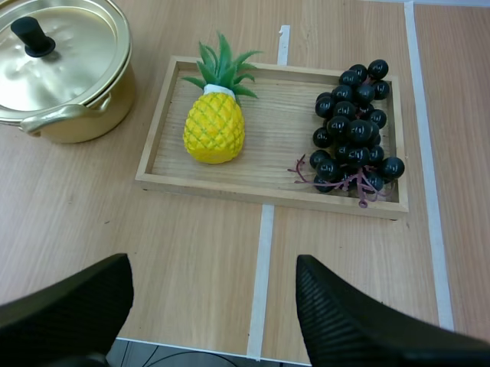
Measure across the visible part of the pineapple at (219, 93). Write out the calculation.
Physical span ≈ 12.3 cm
Endpoints: (216, 162), (222, 35)
Apparent span = √((222 - 216)² + (162 - 35)²) = 127 px
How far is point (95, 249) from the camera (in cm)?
29.2
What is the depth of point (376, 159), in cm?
27.2
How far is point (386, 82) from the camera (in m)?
0.313
